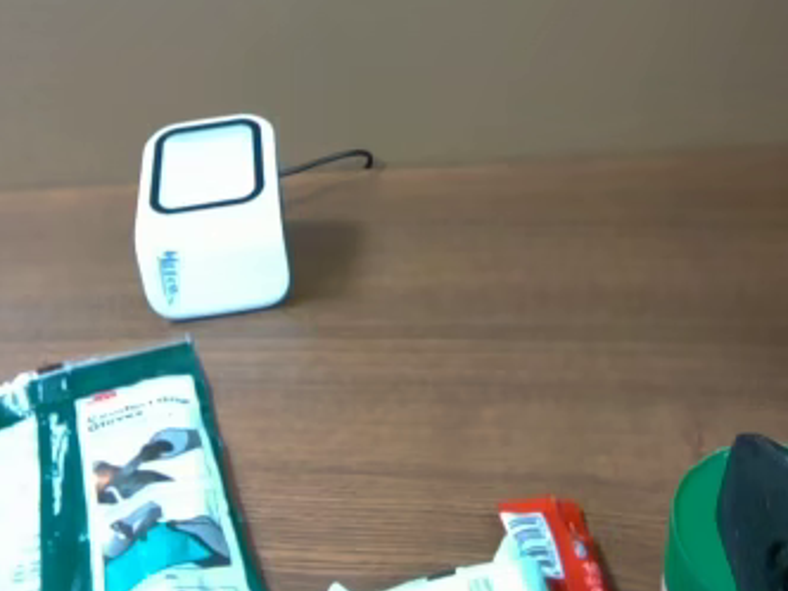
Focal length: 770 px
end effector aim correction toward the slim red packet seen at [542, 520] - right 2.9 inches, down 6.6 inches
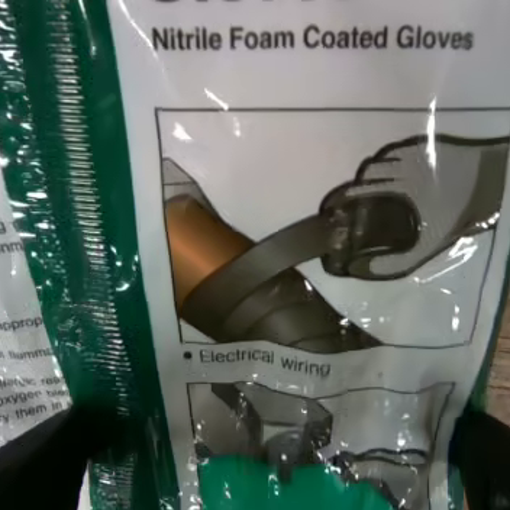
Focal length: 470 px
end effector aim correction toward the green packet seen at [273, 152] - right 0.0 inches, up 2.2 inches
